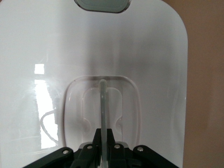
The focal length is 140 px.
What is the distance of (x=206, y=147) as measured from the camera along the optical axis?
1.289 ft

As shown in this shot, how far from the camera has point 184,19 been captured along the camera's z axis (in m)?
0.338

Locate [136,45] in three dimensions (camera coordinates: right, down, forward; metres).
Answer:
(0.032, -0.053, 0.179)

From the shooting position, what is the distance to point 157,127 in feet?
0.633

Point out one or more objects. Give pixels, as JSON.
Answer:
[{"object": "clear handle", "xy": [103, 105]}]

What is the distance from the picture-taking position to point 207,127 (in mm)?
386

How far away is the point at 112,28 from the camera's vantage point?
0.567 ft

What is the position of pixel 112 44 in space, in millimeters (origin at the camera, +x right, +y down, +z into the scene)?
(0, -53, 174)

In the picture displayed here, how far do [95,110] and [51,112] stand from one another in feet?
0.172

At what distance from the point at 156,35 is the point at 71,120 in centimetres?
15.7

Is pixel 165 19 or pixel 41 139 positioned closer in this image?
pixel 41 139

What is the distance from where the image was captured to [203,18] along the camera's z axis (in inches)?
13.73

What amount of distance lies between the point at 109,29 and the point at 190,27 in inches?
10.90

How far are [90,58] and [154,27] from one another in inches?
3.84

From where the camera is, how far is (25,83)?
15.3 centimetres

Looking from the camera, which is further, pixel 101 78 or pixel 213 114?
pixel 213 114

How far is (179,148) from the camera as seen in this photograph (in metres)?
0.204
